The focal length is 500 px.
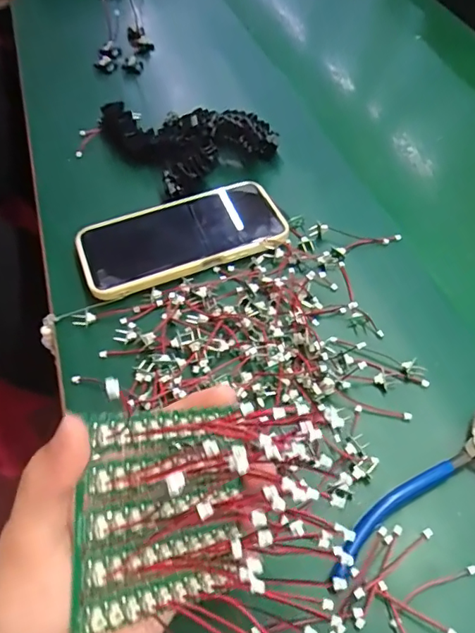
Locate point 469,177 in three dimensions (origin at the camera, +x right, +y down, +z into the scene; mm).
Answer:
(410, -246, 888)

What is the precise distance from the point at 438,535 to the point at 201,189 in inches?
13.05

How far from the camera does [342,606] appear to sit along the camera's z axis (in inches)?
10.46

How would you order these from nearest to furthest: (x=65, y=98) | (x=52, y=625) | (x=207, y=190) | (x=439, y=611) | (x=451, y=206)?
(x=52, y=625) → (x=439, y=611) → (x=207, y=190) → (x=65, y=98) → (x=451, y=206)

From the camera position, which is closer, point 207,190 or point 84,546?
point 84,546

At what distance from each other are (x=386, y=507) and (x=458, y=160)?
76.6 cm

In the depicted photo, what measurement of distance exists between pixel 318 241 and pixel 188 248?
113mm

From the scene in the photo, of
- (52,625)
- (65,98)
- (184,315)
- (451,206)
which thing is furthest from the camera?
(451,206)

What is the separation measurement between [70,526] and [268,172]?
40.5 centimetres

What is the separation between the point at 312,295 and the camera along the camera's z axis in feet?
1.286

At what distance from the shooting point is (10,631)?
0.189 meters

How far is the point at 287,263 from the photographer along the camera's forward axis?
1.350 feet

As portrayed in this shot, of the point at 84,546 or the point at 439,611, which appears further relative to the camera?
the point at 439,611

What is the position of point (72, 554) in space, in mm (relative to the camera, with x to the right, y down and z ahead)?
(-65, 93, 196)

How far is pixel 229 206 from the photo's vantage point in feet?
1.441

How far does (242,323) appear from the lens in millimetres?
374

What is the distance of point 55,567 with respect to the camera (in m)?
0.191

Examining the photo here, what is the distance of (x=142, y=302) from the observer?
0.391m

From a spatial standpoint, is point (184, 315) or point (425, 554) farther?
point (184, 315)

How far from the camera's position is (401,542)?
0.937 ft

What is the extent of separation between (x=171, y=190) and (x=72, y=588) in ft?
1.136

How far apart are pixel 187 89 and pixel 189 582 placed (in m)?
0.738

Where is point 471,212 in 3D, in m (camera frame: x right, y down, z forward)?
(0.432, -0.192, 0.928)
